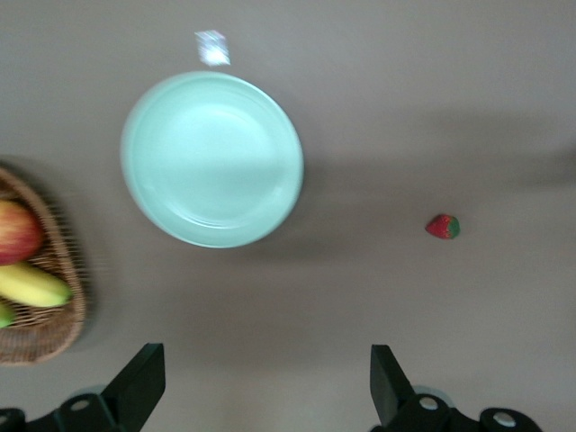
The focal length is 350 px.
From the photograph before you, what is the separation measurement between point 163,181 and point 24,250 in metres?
0.173

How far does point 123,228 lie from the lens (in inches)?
17.33

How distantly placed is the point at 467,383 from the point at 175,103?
562 mm

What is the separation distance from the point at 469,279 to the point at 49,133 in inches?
21.98

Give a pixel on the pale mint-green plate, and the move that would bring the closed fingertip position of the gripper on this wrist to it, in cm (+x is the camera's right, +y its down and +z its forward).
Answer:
(211, 157), offset (-8.2, -13.6, 24.5)

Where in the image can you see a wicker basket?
(44, 310)

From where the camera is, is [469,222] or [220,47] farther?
[469,222]

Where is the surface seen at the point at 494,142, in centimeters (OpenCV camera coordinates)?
(24.4, -9.2, 41.4)

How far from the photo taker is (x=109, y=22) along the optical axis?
1.213 ft

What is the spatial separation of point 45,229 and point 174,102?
0.739 feet

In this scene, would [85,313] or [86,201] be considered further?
[85,313]

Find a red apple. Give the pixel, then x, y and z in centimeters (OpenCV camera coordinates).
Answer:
(15, 233), at (-30.3, 1.5, 38.0)

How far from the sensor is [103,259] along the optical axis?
17.84 inches

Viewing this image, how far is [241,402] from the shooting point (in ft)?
1.733

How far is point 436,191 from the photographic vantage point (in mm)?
431

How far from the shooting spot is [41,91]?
0.390 meters

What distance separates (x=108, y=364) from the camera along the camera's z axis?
504 millimetres

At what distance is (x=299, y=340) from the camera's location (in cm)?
49.5

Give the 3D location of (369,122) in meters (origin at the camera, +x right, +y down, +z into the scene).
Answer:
(0.091, -0.113, 0.405)

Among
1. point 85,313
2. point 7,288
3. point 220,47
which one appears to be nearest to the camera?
point 220,47
